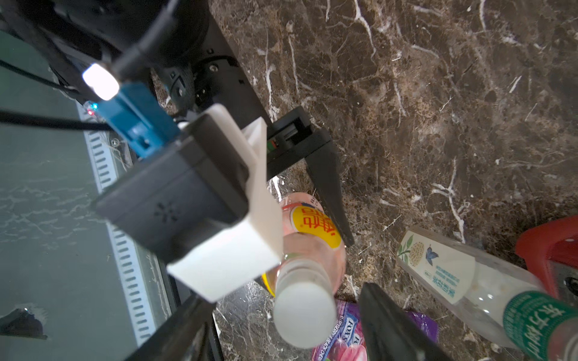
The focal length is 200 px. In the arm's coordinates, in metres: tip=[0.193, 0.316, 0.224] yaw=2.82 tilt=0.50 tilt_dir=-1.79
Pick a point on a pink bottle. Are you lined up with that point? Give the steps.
Pink bottle: pixel (303, 283)
Where the gripper would land: (289, 295)
Gap right in the image: about 0.006 m
Gap up in the image: about 0.010 m
Image right, in the arm's axes = (cos(yaw), sin(yaw)) = (cos(2.82), sin(2.82)) = (-0.949, 0.316)
Image up, in the arm's axes = (-sin(yaw), cos(yaw)) = (-0.316, -0.949)
Move = gap right * image right + gap up * image up = 0.006 * (-0.949, 0.316) + 0.010 * (-0.316, -0.949) = (-0.009, -0.008) m
New position = tip + move = (0.193, 0.316) + (-0.009, -0.008) = (0.184, 0.308) m
Distance to move = sqrt((-0.009)^2 + (-0.008)^2) = 0.012 m
Lined up (within 0.02 m)? 0.012 < 0.02, so yes
